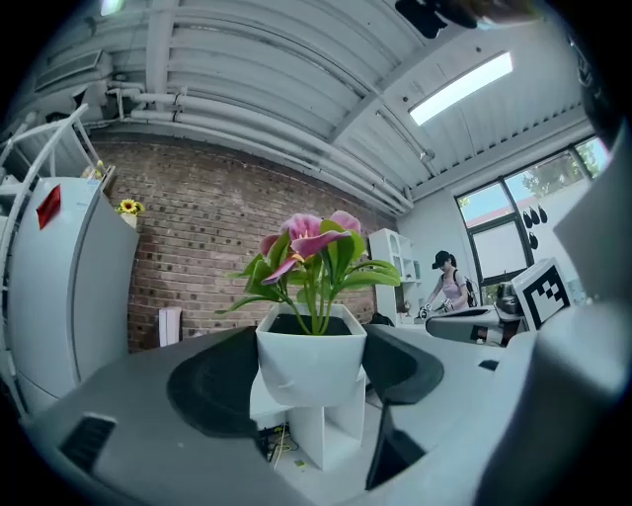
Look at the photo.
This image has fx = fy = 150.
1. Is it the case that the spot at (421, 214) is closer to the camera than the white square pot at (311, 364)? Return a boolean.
false
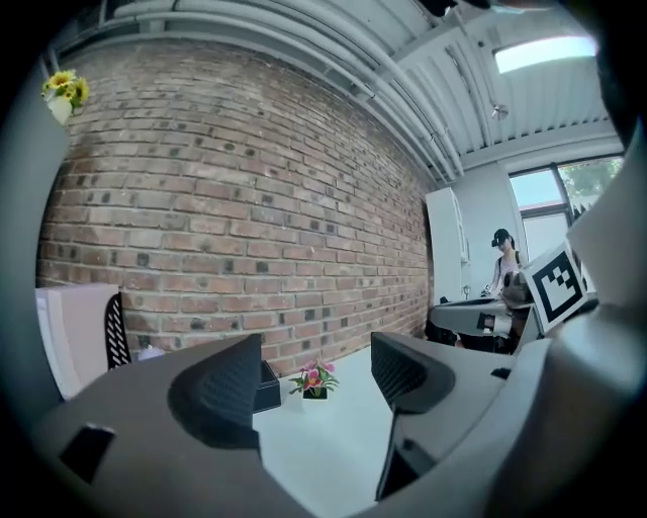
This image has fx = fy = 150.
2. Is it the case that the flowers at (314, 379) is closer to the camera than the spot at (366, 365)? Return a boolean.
true
